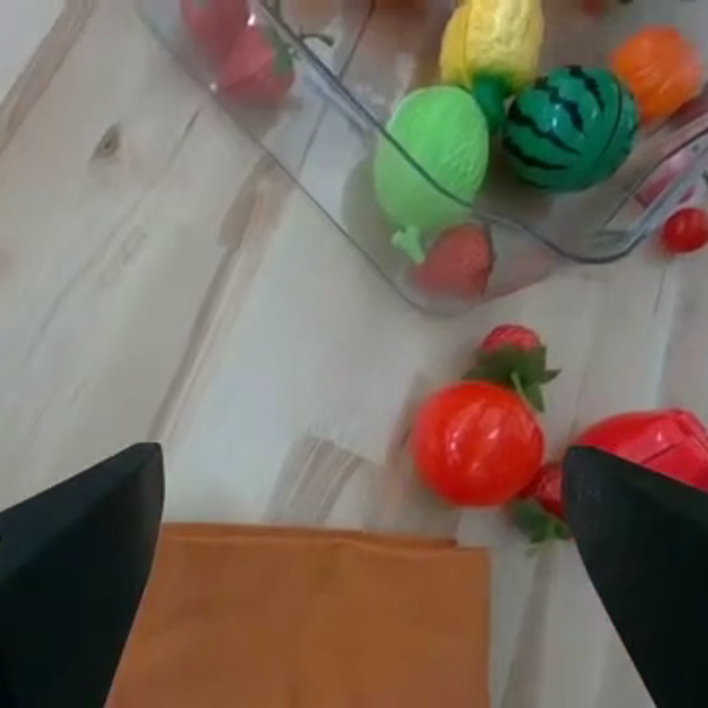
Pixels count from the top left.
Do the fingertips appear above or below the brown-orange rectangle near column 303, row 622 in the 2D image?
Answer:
above
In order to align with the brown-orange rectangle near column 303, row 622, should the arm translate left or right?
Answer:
left
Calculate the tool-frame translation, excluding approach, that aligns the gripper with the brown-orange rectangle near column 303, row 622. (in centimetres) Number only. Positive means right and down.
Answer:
[-1.2, 13.3]
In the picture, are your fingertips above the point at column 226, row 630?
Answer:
yes
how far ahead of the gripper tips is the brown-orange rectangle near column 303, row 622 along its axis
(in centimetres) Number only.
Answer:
11.0
